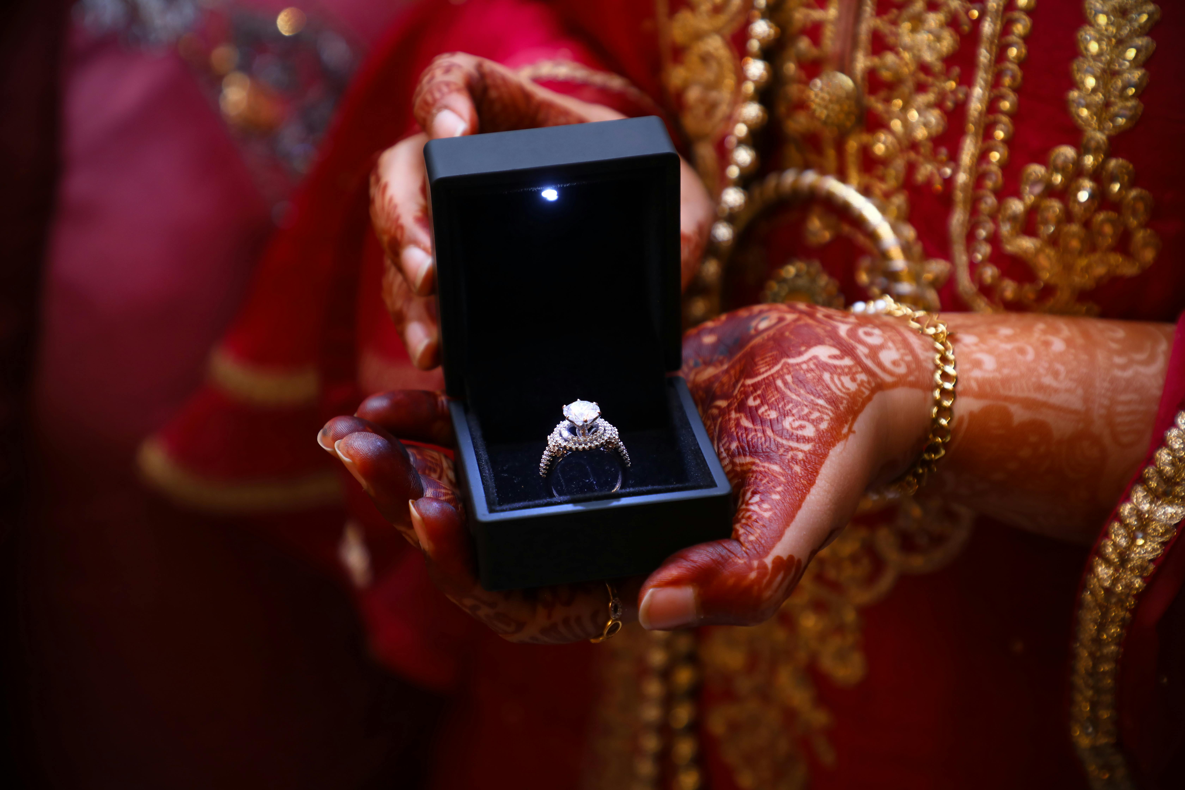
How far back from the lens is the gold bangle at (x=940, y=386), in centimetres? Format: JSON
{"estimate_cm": 35.1}
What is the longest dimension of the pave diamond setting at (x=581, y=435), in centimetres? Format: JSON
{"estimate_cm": 1.9}
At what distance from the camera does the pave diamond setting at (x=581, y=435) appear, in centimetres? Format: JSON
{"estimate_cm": 33.4}
